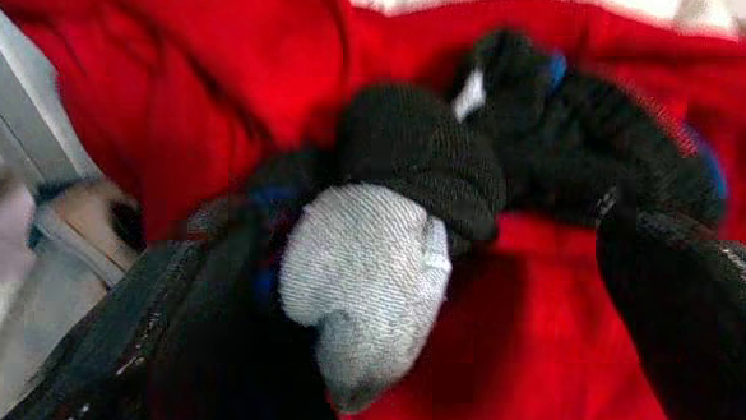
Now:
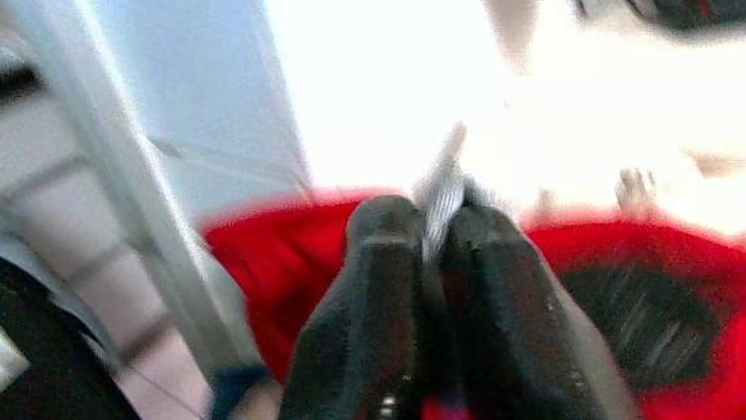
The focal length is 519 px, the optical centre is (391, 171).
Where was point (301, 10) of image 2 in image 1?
out of view
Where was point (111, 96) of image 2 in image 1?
out of view
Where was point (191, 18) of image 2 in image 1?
out of view
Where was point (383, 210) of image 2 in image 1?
on the gripper
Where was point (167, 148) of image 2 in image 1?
out of view
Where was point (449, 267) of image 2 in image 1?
on the gripper
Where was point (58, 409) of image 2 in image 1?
out of view
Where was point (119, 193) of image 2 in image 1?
out of view
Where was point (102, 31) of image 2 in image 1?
out of view
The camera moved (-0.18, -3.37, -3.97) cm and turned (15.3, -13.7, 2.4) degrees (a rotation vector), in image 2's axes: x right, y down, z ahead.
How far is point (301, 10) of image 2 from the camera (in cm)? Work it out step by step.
Same point in image 1: out of view, so can't triangulate
Depth by eye ≈ 19.7 cm
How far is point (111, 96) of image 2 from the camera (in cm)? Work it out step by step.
Same point in image 1: out of view, so can't triangulate
Depth by eye ≈ 28.6 cm
